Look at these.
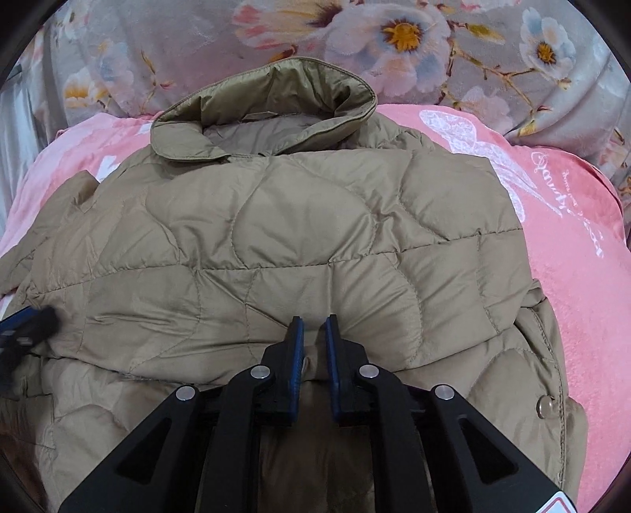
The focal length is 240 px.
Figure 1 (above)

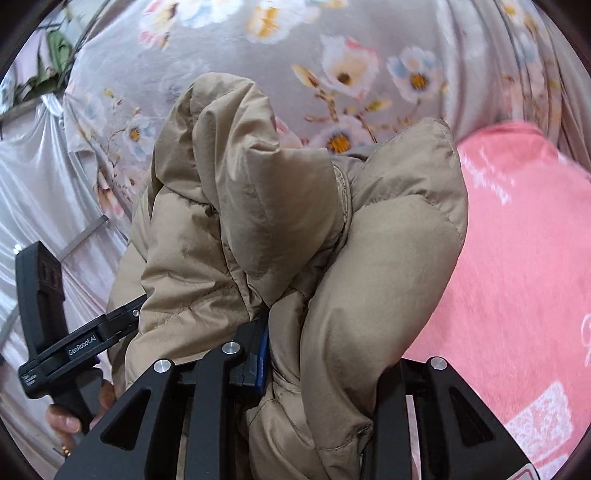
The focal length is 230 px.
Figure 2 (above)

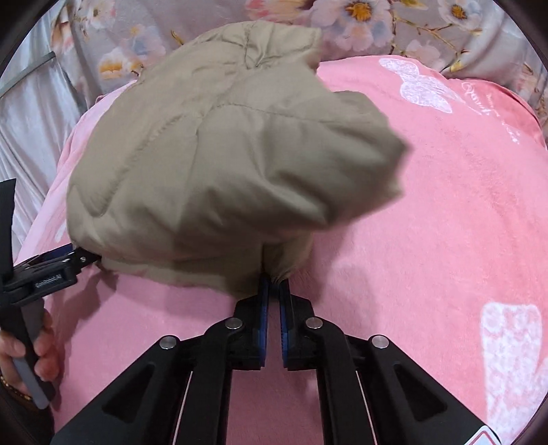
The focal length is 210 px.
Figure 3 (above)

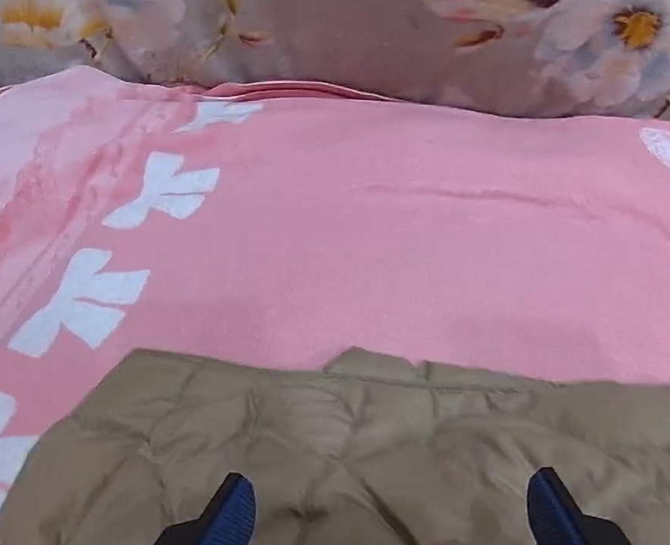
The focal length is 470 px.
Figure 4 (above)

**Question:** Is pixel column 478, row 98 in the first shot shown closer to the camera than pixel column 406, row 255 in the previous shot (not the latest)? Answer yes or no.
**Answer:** No

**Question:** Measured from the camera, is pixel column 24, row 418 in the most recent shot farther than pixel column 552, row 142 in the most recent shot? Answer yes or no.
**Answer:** No

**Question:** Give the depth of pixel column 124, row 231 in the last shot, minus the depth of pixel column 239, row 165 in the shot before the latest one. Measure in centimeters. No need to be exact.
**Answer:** 33 cm

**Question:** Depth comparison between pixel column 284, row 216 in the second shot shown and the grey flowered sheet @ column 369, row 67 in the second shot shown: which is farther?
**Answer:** The grey flowered sheet @ column 369, row 67 in the second shot shown

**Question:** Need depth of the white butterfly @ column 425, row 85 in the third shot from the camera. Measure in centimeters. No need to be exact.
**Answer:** About 30 cm

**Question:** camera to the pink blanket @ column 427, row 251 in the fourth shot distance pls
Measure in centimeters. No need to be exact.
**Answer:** About 35 cm

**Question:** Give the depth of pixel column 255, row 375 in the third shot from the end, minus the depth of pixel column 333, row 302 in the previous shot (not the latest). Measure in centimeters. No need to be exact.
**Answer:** -6 cm

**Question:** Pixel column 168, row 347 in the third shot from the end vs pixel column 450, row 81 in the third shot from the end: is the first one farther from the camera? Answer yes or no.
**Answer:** No

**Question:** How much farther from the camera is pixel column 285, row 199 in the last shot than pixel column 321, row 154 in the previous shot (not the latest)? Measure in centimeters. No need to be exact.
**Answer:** 35 cm

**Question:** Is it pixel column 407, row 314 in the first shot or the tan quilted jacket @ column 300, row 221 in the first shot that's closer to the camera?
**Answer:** Pixel column 407, row 314 in the first shot

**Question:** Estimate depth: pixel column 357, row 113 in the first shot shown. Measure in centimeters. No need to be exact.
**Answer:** About 18 cm

